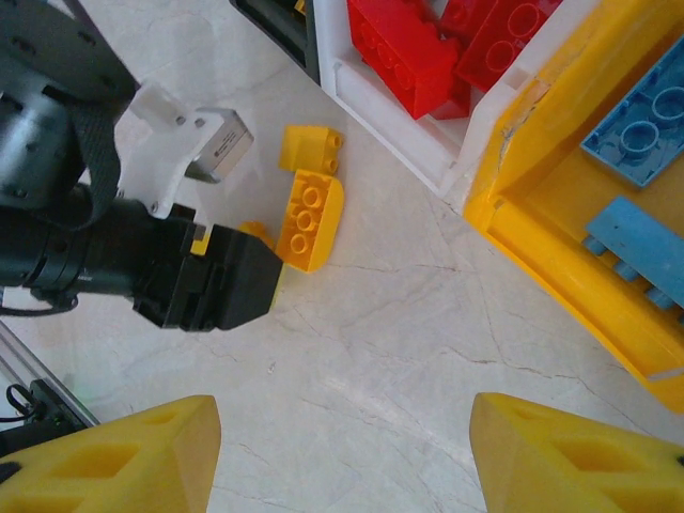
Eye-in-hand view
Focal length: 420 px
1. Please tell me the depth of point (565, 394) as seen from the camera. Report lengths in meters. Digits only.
0.210
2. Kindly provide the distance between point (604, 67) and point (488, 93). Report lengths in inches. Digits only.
1.8
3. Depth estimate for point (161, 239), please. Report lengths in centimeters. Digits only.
23.2
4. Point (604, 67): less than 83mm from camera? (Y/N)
N
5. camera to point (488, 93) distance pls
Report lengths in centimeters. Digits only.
15.7
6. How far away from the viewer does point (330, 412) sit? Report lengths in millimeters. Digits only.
288
